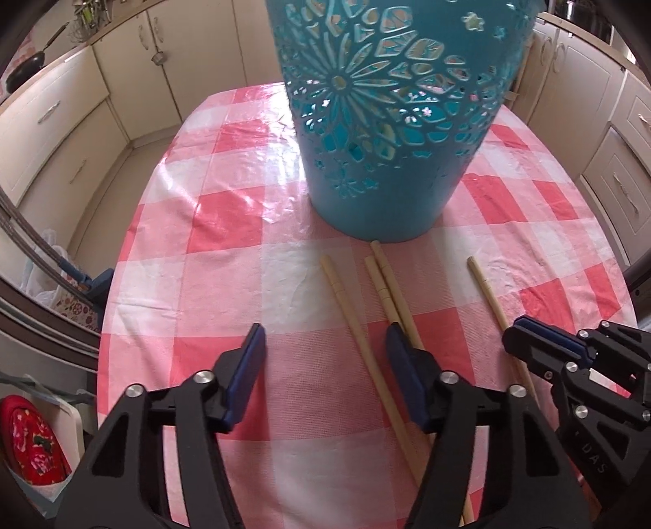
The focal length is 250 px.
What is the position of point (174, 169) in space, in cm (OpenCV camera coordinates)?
(-14.1, -9.0, 19.5)

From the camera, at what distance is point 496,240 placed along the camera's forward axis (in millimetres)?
155

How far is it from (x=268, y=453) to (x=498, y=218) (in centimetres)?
22.3

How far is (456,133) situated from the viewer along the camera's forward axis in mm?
79

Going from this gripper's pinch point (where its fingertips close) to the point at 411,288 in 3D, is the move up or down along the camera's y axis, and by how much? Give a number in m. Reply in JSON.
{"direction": "up", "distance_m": 0.021}

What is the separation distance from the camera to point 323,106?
8.5 centimetres

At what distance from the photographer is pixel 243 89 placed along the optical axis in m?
0.283

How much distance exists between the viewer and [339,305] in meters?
0.135

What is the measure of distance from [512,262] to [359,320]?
123mm

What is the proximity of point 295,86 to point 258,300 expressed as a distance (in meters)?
0.110

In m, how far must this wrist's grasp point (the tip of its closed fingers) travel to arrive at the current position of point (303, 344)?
0.014

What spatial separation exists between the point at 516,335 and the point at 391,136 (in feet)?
0.397

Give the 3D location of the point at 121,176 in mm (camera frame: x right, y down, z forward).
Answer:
(-1026, -447, 904)

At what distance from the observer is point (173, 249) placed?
0.154 meters

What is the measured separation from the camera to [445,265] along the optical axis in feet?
0.478

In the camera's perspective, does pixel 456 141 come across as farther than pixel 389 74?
Yes

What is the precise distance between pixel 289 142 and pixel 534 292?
0.238 meters

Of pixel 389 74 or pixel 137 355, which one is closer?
pixel 389 74

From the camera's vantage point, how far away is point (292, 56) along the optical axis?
7.3 cm

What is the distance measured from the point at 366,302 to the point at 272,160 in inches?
5.54

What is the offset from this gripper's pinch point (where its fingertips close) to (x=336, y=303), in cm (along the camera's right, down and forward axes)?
(0.7, -1.3, 0.5)

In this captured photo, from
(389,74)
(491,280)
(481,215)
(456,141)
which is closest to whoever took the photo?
(389,74)

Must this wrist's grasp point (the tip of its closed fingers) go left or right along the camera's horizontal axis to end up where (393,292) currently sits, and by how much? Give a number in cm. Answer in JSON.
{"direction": "right", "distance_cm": 3.9}

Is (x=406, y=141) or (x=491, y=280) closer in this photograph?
(x=406, y=141)

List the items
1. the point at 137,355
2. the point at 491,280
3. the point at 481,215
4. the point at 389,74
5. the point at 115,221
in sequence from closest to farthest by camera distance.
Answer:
the point at 389,74
the point at 137,355
the point at 491,280
the point at 481,215
the point at 115,221

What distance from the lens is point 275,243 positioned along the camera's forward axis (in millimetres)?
155

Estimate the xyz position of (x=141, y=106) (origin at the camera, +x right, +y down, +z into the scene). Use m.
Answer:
(-0.886, -0.773, 0.790)
